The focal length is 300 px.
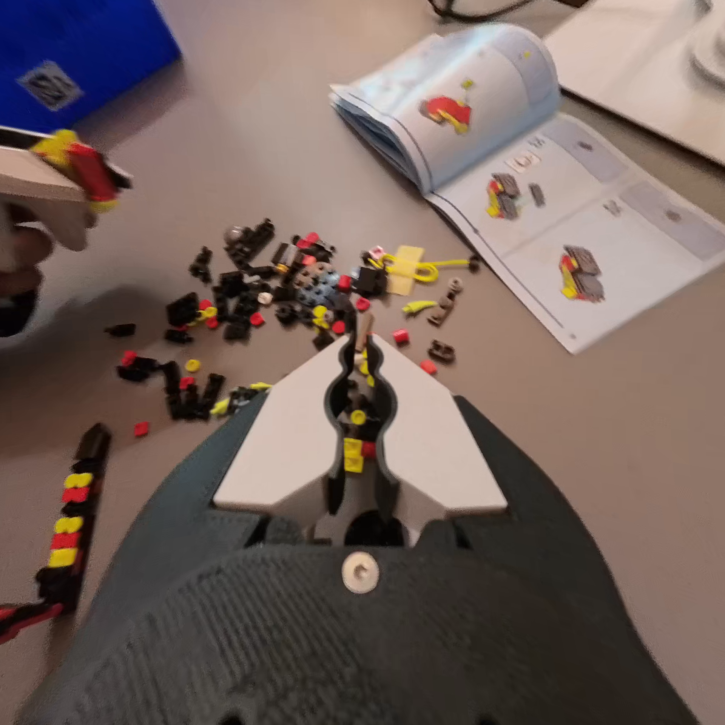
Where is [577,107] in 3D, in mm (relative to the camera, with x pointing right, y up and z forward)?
(141, 167, 199)

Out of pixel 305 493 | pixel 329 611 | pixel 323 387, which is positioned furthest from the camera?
pixel 323 387

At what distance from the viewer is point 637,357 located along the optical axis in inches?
5.78

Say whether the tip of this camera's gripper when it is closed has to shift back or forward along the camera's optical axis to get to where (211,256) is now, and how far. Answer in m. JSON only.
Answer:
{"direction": "forward", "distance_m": 0.078}

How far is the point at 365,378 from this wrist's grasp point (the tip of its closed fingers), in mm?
32

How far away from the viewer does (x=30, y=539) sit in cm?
18.9

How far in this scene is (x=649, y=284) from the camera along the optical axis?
0.155 m

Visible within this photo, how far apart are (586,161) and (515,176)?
0.131 feet

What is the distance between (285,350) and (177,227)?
15.6cm

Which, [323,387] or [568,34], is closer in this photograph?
[323,387]

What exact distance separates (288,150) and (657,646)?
1.163ft

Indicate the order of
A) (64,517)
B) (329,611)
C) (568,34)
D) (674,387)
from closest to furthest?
(329,611) → (674,387) → (64,517) → (568,34)

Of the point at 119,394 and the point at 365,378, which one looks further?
the point at 119,394

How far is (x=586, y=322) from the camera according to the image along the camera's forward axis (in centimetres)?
15.7

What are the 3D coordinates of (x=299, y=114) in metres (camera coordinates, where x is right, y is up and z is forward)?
(-0.053, 0.211, 0.259)

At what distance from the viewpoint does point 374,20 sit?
275mm

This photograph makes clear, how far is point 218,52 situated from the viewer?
1.042ft

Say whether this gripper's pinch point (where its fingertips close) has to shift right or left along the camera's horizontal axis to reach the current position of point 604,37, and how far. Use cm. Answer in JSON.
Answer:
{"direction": "right", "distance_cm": 16.4}

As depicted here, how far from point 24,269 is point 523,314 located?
30.7cm

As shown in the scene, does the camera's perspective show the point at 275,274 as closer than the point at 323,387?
No

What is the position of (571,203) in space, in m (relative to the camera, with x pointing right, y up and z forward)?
(0.122, 0.093, 0.177)

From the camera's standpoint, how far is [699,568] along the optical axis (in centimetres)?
11.9

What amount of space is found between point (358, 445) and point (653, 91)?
276 millimetres

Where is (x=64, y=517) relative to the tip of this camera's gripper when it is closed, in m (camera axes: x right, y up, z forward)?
(-0.184, -0.110, 0.035)

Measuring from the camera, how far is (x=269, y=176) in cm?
24.3

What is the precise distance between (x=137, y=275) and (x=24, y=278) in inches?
2.43

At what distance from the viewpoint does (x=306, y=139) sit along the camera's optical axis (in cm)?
24.7
